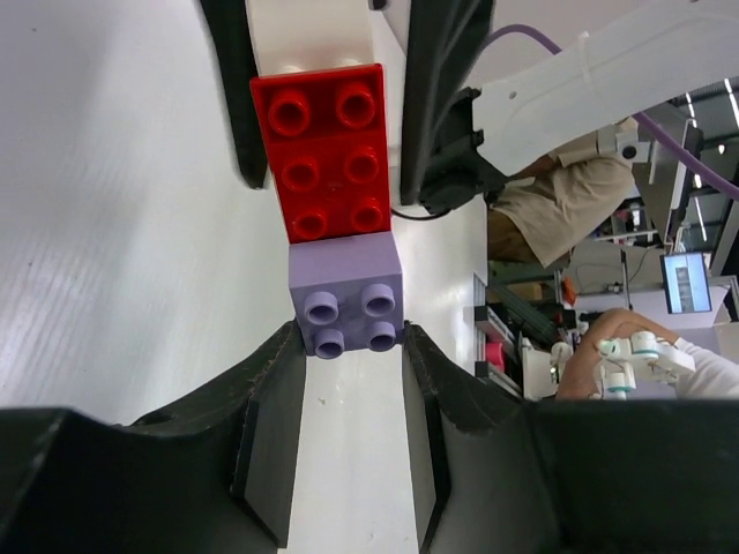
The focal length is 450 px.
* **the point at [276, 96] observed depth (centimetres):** 11
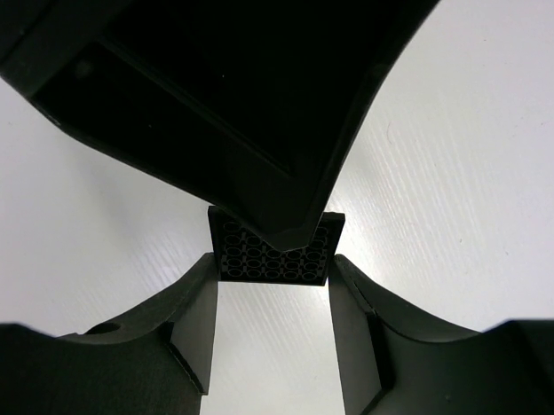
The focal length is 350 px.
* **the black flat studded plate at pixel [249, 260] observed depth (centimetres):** 14
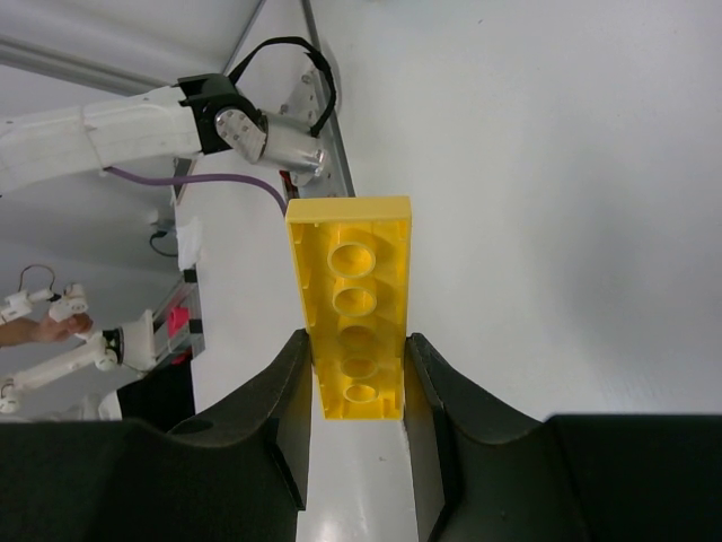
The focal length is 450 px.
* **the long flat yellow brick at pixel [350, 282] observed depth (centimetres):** 13
